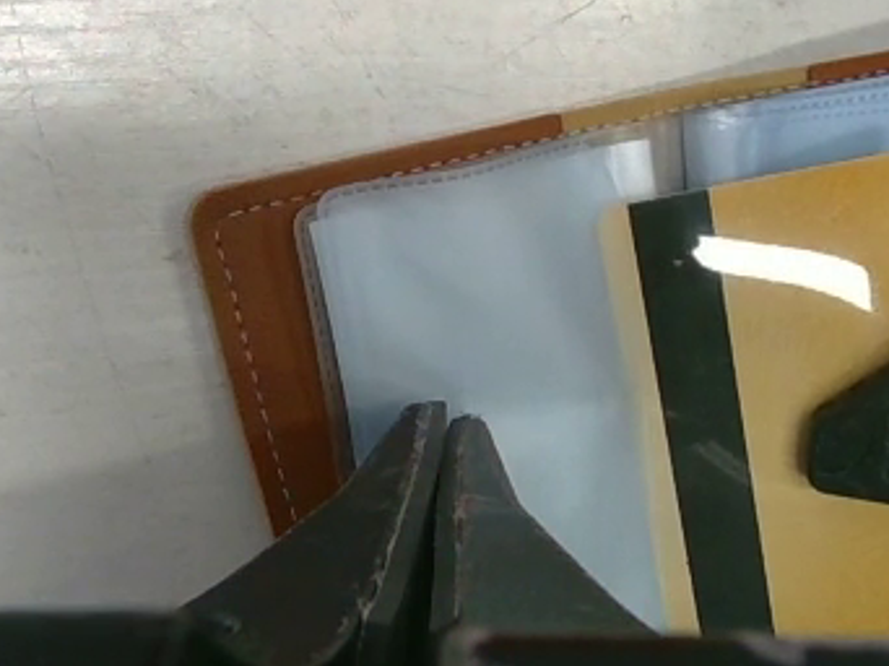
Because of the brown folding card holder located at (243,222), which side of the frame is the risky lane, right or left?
left

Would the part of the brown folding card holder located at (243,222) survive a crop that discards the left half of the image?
no

